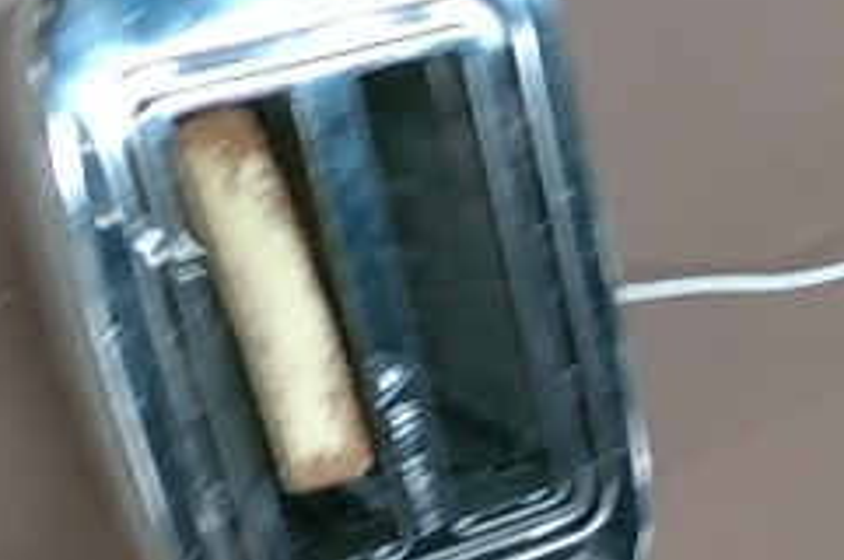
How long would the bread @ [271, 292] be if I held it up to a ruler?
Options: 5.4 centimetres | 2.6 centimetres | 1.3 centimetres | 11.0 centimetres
11.0 centimetres

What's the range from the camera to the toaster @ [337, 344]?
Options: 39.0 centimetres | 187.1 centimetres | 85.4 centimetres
39.0 centimetres

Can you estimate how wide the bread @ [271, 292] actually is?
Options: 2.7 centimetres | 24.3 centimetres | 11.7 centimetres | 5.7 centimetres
2.7 centimetres

